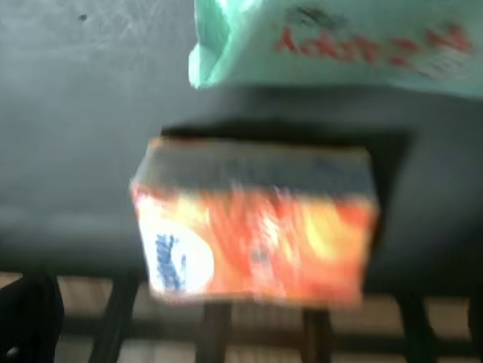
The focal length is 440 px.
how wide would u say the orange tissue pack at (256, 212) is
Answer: 0.071 m.
